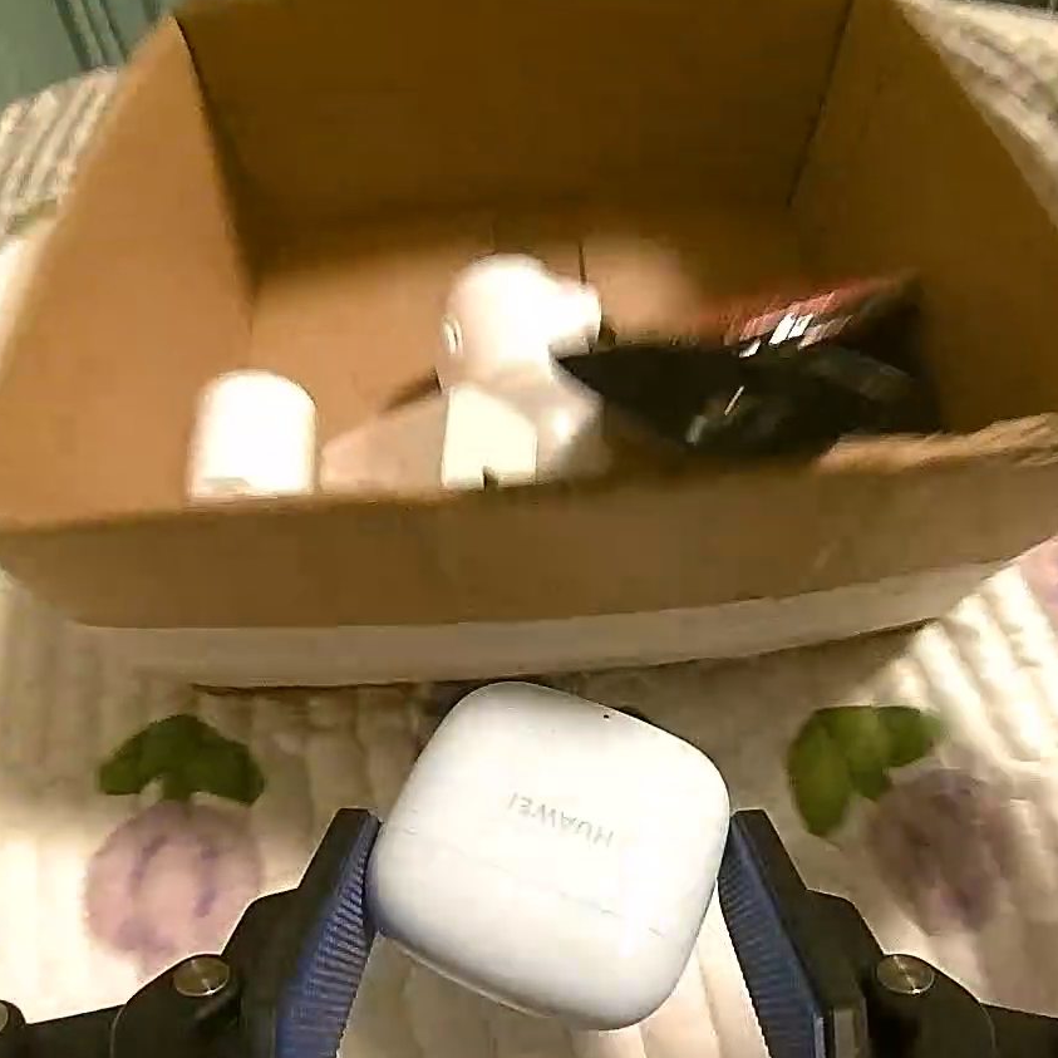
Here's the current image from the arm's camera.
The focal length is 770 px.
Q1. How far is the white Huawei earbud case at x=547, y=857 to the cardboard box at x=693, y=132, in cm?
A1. 25.2 centimetres

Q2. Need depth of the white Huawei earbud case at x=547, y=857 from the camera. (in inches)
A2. 3.8 inches

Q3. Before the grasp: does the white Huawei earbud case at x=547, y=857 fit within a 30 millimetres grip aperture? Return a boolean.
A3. False

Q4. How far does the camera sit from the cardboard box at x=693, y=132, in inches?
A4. 9.1 inches

